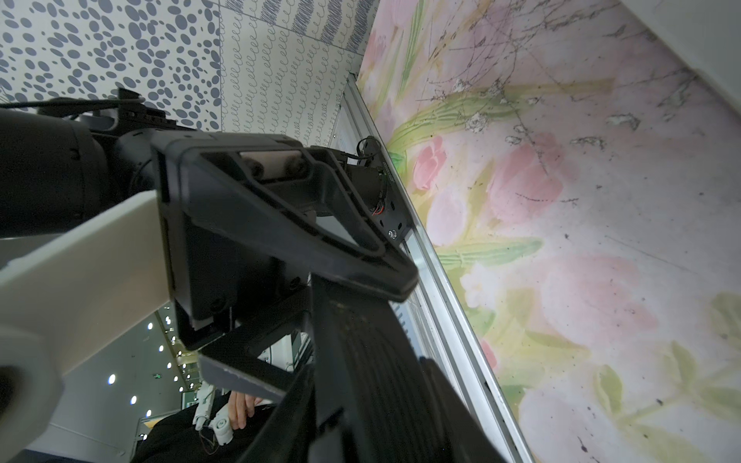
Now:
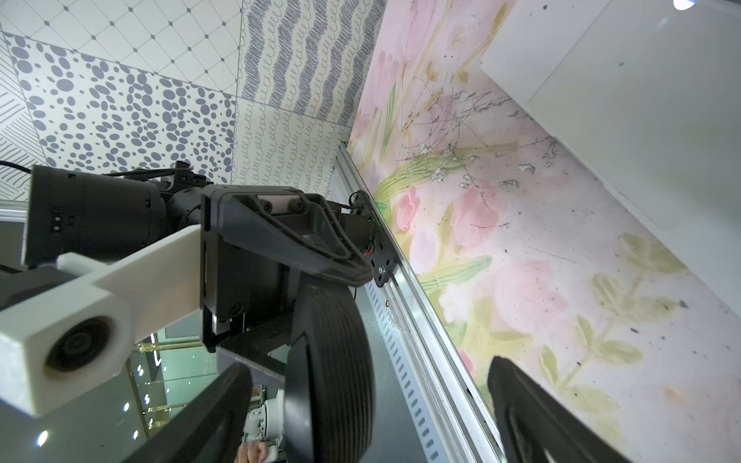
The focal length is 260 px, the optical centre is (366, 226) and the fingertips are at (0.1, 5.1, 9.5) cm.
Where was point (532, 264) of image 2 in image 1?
[606, 259]
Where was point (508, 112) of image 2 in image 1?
[606, 30]
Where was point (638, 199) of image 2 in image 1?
out of view
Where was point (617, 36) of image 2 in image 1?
out of view
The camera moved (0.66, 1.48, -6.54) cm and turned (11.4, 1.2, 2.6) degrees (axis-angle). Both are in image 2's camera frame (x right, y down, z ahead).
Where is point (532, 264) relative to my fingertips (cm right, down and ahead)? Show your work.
Match in image 1: (606, 259)
Lens distortion: small
Without the rotation = (606, 259) rotated by (-11.4, -1.2, -2.6) degrees = (608, 301)
Parallax in x = 608 - 532 = 76 px
Pixels from centre = 608 - 366 = 242 px
Depth = (focal length · move right - pixels from centre · move ahead) / parallax = (260 · 0.66 - 242 · (-6.54)) / 76 = (171.6 - (-1582.68)) / 76 = 1754.28 / 76 = 23.1 cm
Right of the camera ≈ 14.7 cm
Down from the camera ≈ 3.1 cm
From the fingertips = (right, down, depth) - fingertips = (14.7, 3.1, 23.1) - (0.1, 5.1, 9.5) = (14.6, -2.0, 13.6) cm
Between the fingers? no
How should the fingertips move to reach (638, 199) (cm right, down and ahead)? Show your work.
Match in image 1: out of view, so can't triangulate
Depth by eye ≈ 16.2 cm
Right of the camera = (x - centre x) · depth / focal length = (638 - 366) · 16.2 / 260 = 16.9 cm
Down from the camera = (y - centre y) · depth / focal length = (199 - 226) · 16.2 / 260 = -1.7 cm
From the fingertips = (right, down, depth) - fingertips = (16.9, -1.7, 16.2) - (0.1, 5.1, 9.5) = (16.8, -6.8, 6.7) cm
Between the fingers? no
